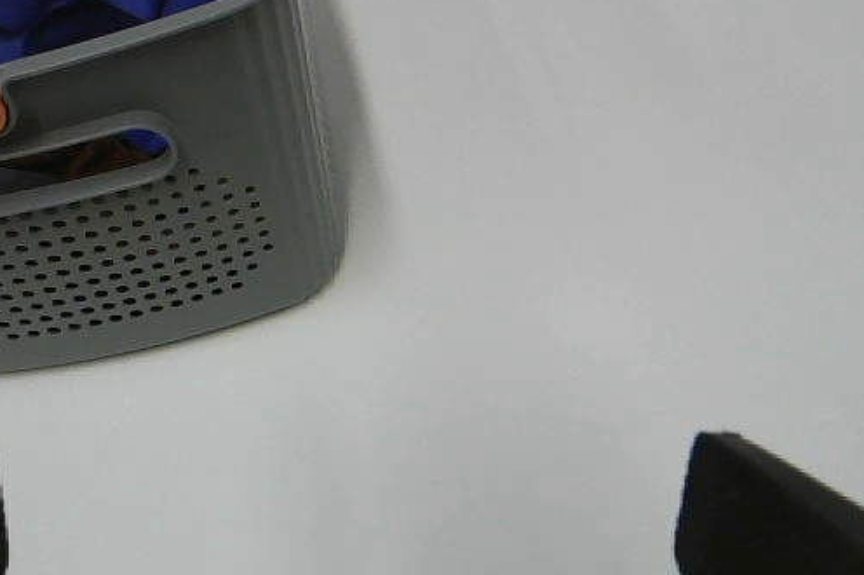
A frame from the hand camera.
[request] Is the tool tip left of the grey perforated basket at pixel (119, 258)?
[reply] nope
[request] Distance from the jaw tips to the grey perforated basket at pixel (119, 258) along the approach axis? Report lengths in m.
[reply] approximately 0.264 meters
